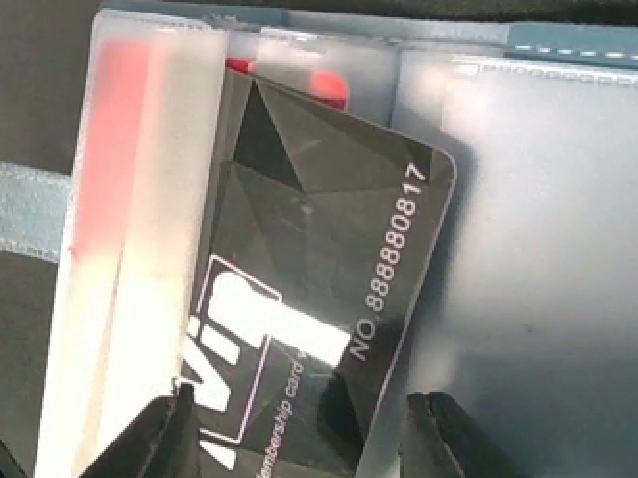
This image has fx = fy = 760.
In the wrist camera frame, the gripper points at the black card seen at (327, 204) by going up.
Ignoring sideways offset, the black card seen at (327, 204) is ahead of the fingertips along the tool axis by 2 centimetres.
